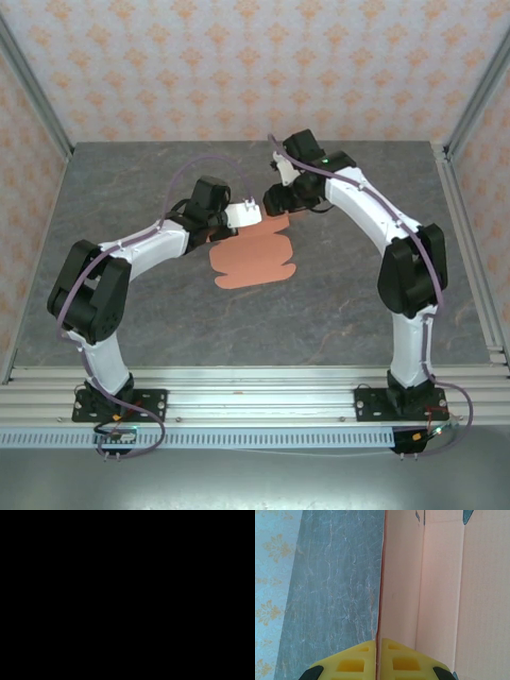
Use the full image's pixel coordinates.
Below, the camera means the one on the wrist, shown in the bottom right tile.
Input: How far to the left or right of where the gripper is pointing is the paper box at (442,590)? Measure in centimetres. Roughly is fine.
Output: Estimate: 7 cm right.
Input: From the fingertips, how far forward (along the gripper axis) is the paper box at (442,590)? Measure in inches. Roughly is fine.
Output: Looks like 4 in.
